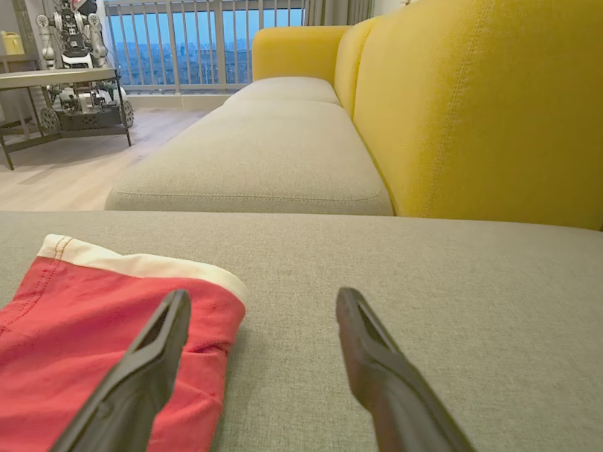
**Question:** Distance from the spot at pixel column 378, row 99 to the folded garment near column 77, row 351? Roughly is fine. Say it as you would aloud.
**Answer:** Eighty-eight centimetres.

**Question:** What's the camera depth reading for the folded garment near column 77, row 351? Roughly is fine. Say it as you would aloud.
**Answer:** Nineteen centimetres.

**Question:** How far into the scene is the spot at pixel column 566, row 210, counting from the camera? Roughly is fine. Say it as you would aloud.
**Answer:** Fifty-seven centimetres.

**Question:** Compute the depth of the spot at pixel column 183, row 438 in camera coordinates. Roughly is fine. Say it as you would aloud.
**Answer:** Sixteen centimetres.

**Question:** Camera-to-spot at pixel column 397, row 47 range? Roughly is fine. Say it as you would aloud.
**Answer:** Eighty-one centimetres.

**Question:** Let me know whether the spot at pixel column 425, row 189 is farther from the camera than 100 centimetres. Yes or no?
**Answer:** No.

